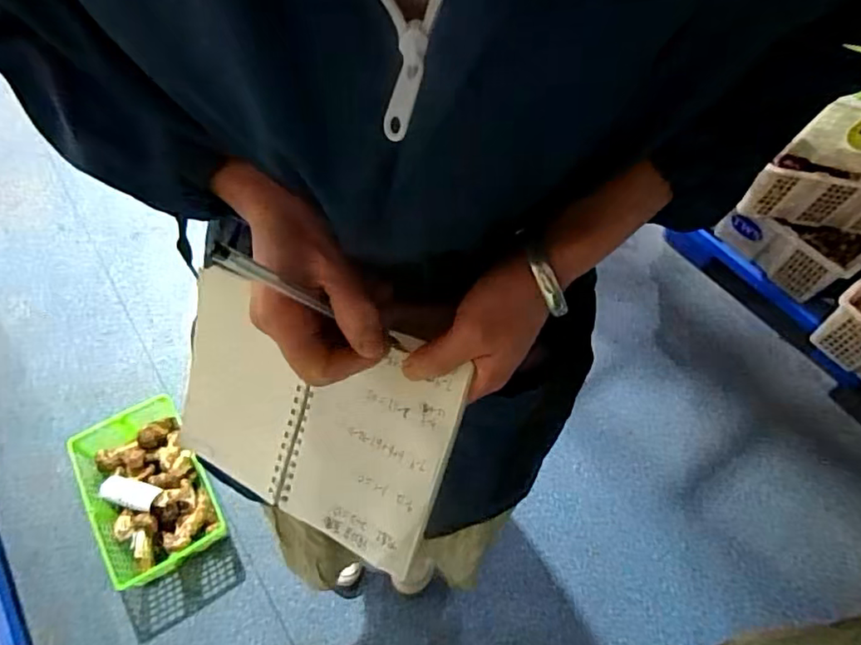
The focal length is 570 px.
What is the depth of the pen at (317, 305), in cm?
31.8
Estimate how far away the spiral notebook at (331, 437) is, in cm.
38.6
